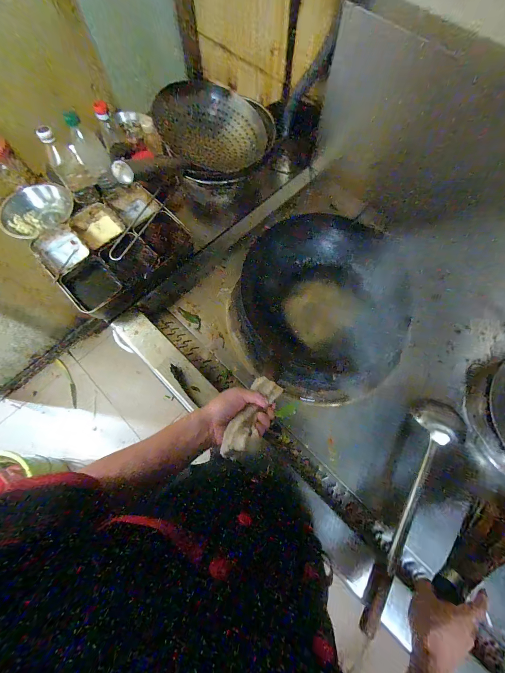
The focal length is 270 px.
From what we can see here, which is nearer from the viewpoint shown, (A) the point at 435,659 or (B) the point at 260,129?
(A) the point at 435,659

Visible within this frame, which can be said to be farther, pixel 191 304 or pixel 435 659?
pixel 191 304

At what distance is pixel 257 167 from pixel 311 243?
0.895 ft

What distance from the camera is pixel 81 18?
2.424 ft

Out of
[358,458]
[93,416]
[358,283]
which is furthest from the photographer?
[93,416]

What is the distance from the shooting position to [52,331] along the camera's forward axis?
131.7 cm

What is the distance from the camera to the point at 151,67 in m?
0.947

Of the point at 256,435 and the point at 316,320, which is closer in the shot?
the point at 256,435

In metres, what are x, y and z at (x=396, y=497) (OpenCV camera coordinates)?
(0.301, 0.338, 0.566)

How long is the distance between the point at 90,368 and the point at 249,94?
1.352m

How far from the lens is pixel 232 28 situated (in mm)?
859

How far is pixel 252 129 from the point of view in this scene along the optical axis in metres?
0.743

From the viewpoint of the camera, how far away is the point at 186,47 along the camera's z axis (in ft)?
3.134

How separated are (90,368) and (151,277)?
923 millimetres

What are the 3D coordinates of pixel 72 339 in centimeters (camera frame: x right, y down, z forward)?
(-91.5, 1.3, 137.6)

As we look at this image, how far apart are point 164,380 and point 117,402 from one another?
0.864m

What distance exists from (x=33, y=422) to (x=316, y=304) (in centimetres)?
139.3

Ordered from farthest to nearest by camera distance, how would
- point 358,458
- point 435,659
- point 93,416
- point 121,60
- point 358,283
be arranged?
point 93,416 → point 121,60 → point 358,283 → point 358,458 → point 435,659

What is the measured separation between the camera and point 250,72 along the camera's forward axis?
2.914ft

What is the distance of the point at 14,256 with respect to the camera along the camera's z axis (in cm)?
104.3

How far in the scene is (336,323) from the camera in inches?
27.74

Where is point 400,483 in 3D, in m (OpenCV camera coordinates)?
(0.315, 0.313, 0.576)

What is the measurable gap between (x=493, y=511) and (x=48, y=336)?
1681 mm
